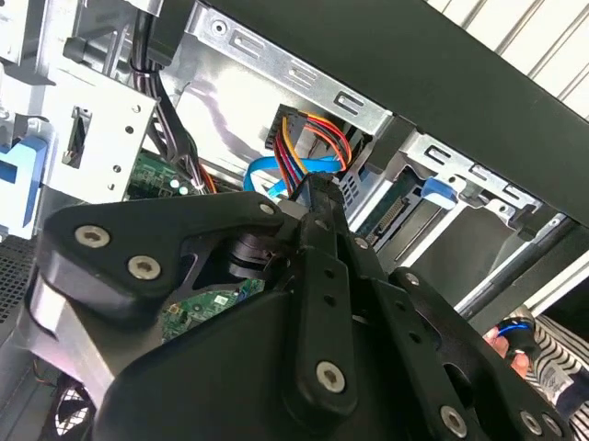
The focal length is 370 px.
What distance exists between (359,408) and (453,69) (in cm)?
12.2

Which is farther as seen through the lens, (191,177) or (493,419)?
(191,177)

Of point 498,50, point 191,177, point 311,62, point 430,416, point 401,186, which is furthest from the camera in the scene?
point 498,50

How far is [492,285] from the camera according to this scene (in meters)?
0.20

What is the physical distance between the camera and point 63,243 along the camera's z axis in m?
0.07

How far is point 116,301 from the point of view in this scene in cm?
6.8

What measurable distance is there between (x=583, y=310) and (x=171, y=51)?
2.865 ft

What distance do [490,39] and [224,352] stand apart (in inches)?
13.28

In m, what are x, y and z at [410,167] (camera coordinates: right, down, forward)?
(0.061, -0.026, 0.188)

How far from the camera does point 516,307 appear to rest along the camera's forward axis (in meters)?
0.21

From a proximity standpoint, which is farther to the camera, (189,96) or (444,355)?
(189,96)

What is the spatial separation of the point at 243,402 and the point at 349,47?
0.387 feet

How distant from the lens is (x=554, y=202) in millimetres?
171

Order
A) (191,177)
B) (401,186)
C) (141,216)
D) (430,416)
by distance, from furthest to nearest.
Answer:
1. (191,177)
2. (401,186)
3. (141,216)
4. (430,416)

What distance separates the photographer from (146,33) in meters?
0.15

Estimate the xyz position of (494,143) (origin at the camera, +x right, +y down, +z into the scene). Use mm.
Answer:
(85, -31, 153)

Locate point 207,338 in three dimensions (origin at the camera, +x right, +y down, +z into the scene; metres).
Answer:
(-0.017, 0.023, 0.070)

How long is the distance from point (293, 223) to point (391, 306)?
4.6 centimetres

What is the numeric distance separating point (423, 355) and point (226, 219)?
6.1cm

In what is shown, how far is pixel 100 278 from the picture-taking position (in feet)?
0.22

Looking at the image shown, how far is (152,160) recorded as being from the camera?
1.046 feet

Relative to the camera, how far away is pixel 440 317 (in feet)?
0.35
